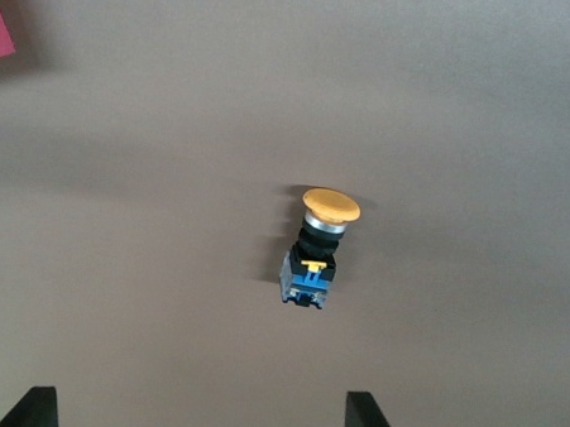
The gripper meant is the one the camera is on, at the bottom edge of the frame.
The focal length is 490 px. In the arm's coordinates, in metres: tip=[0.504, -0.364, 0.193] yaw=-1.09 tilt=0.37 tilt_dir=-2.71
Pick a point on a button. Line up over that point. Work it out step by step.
Button: at (315, 253)
Where the gripper would land: (222, 194)
Gap right in the image ≈ 0.063 m
Gap up in the image ≈ -0.031 m
Image right, in the arm's axes = (cos(yaw), sin(yaw)) = (cos(-1.09), sin(-1.09)) = (0.462, -0.887)
Image up, in the arm's axes = (-sin(yaw), cos(yaw)) = (0.887, 0.462)
Move = gap right × image right + gap up × image up = 0.063 × (0.462, -0.887) + (-0.031) × (0.887, 0.462) = (0.002, -0.070) m
New position = tip + move = (0.504, -0.364) + (0.002, -0.070) = (0.506, -0.434) m
Distance to move = √(0.002² + (-0.070)²) = 0.070 m
Lined up already (within 0.02 m)? 0.070 ≥ 0.02, so no
